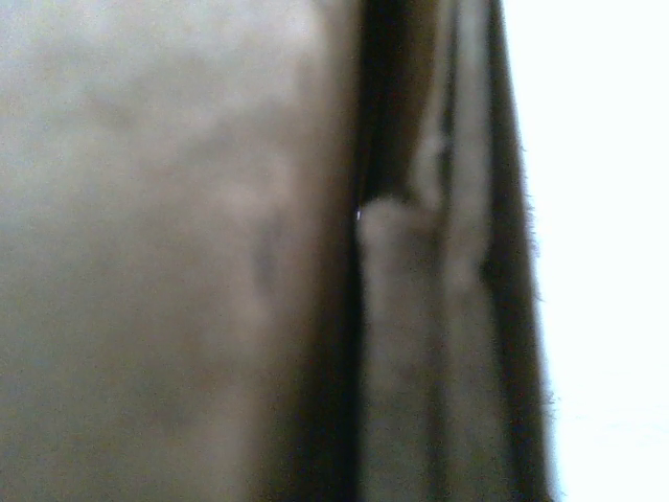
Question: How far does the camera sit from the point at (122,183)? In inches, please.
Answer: 7.9in

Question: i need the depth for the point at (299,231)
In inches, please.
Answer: 7.7in

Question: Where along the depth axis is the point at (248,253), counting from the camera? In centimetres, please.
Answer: 18.9cm

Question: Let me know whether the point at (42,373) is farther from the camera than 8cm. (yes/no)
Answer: yes

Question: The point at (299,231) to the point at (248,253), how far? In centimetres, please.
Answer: 2.6cm

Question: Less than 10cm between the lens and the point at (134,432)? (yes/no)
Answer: no

